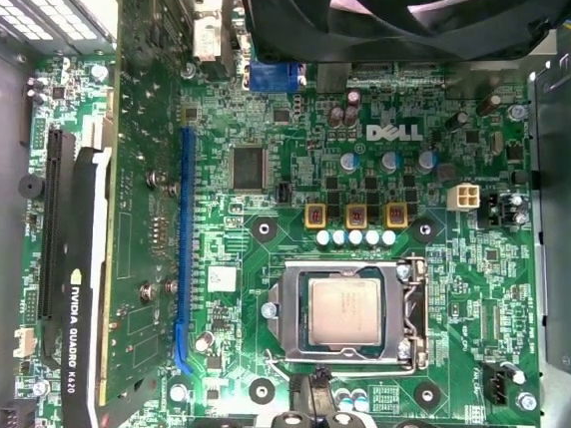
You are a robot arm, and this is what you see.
Input: Say the depth of the spot at pixel (133,14).
[1] 9.3 inches
[2] 5.2 inches
Output: 2
Input: Can you tell me which is farther away, the spot at pixel (128,349) or the spot at pixel (535,136)?
[1] the spot at pixel (535,136)
[2] the spot at pixel (128,349)
Output: 1
Input: Let me know the depth of the spot at pixel (253,315).
[1] 7.2 inches
[2] 16.6 inches
[3] 10.9 inches
Output: 1
Input: Work out how far the spot at pixel (181,112) is from the camera's viewpoint.
[1] 2.1 inches
[2] 3.9 inches
[3] 14.3 inches
[4] 7.5 inches
Output: 4
Input: distance from the spot at pixel (128,349) to the spot at pixel (253,315)?
[1] 2.7 inches
[2] 4.8 inches
Output: 1
Input: Tell me the distance from the viewpoint to the spot at pixel (285,191).
[1] 7.3 inches
[2] 15.7 inches
[3] 34.1 inches
[4] 74.0 inches
Output: 1
Input: Camera distance of the spot at pixel (316,105)?
[1] 12.6 inches
[2] 7.6 inches
Output: 2
Input: In the actual world, the spot at pixel (133,14) is how far from the spot at pixel (316,105)?
[1] 3.6 inches
[2] 1.6 inches
[3] 0.8 inches
Output: 1
